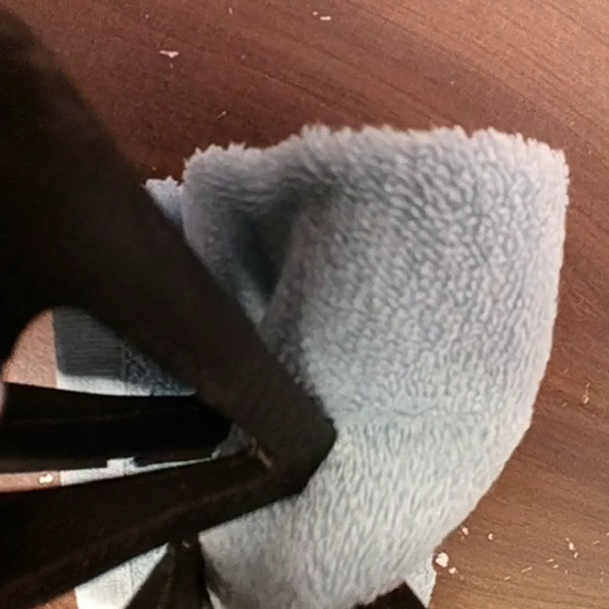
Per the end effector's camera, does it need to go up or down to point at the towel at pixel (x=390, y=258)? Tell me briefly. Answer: Shift up, then it points at the towel at pixel (x=390, y=258).
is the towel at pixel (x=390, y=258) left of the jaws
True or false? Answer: false
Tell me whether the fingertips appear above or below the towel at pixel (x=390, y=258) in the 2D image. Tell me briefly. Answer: The fingertips appear below the towel at pixel (x=390, y=258) in the 2D image.
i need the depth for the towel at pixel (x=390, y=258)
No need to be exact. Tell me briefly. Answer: It's about 3 in away.
